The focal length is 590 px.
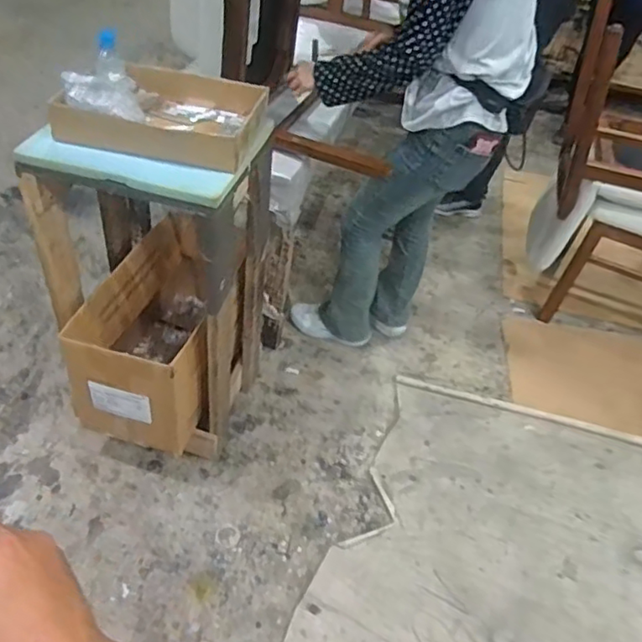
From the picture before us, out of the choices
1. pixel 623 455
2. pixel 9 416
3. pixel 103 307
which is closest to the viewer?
pixel 103 307

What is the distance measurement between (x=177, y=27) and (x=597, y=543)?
1863 mm

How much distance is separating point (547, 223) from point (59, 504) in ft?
5.59

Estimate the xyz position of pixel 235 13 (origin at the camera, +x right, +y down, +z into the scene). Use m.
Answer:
(-0.192, -0.688, 1.286)

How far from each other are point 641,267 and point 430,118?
4.694ft

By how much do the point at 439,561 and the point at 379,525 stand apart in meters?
0.16

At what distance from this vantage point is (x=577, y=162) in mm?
1770

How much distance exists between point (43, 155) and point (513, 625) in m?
1.41

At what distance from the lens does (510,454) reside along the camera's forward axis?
1740mm

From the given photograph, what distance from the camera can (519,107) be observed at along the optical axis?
1.32 m

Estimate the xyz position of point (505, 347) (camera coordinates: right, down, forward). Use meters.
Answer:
(0.634, 0.089, 2.098)

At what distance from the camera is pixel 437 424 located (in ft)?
5.79

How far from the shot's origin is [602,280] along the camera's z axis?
2195mm

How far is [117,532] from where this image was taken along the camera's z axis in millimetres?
1419

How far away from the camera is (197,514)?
149.0 centimetres

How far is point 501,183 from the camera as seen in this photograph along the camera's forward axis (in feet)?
9.16

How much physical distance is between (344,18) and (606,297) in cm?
143.8

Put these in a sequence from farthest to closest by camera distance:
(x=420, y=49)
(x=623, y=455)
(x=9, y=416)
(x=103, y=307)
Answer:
(x=623, y=455), (x=9, y=416), (x=103, y=307), (x=420, y=49)

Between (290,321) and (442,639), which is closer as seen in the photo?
(442,639)

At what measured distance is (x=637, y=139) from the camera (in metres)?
1.92

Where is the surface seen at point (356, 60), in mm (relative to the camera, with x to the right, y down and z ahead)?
(79, -596, 1332)

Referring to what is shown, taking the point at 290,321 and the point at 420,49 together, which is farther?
the point at 290,321
